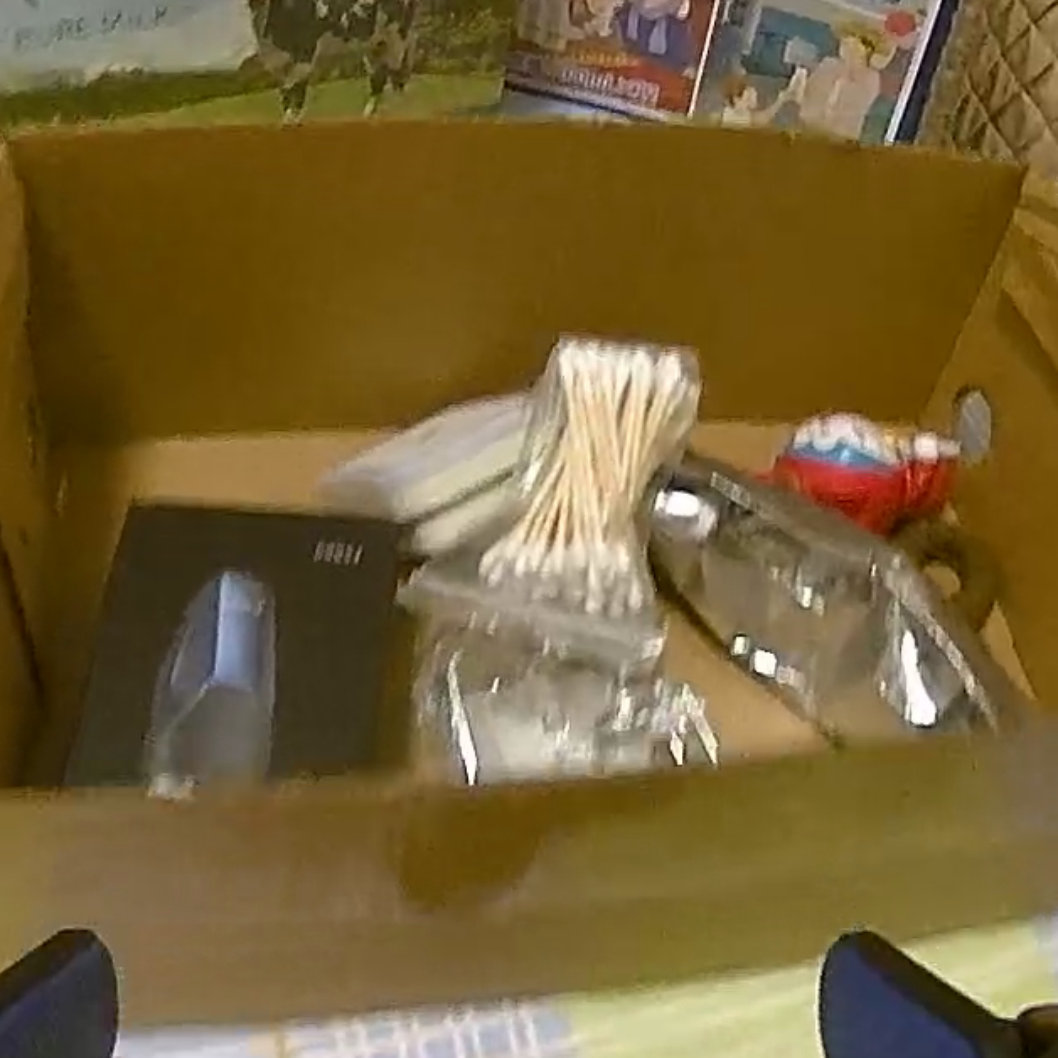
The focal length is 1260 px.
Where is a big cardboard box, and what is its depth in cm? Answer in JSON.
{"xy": [191, 315], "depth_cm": 37.9}
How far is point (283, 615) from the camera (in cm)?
33.1
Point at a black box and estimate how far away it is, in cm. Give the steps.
Location: (248, 634)
Endpoints: (95, 644), (397, 658)
Size in pixels = √((397 − 95)² + (658 − 644)²) = 302 px
Real size ≈ 8.0 cm
Depth = focal length × real size / size in pixels = 1260 × 8.0 / 302 = 33.4 cm
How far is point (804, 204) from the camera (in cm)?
37.6
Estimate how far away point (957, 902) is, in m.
0.31
